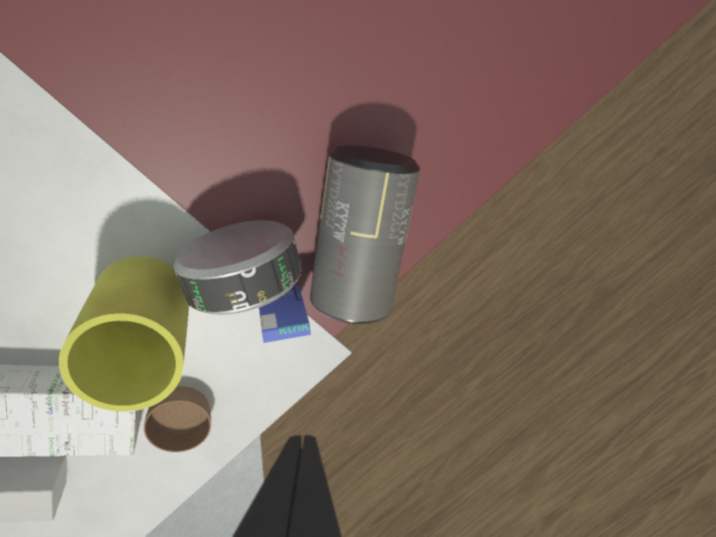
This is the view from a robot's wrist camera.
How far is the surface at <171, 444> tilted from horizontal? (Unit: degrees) 87 deg.
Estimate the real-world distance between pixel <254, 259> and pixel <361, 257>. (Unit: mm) 77 millimetres.
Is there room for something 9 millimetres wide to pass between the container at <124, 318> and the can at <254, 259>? Nope.
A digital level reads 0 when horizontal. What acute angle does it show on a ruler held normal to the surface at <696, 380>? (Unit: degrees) 0 deg.
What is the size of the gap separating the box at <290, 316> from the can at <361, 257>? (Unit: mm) 5 millimetres.
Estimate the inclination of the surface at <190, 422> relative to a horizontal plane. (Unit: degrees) 0 deg.
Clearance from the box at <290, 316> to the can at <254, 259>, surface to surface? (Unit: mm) 27 millimetres.
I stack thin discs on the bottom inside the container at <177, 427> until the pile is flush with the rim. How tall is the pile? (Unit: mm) 20 millimetres.
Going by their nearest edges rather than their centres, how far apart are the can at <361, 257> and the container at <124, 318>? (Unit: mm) 92 millimetres.
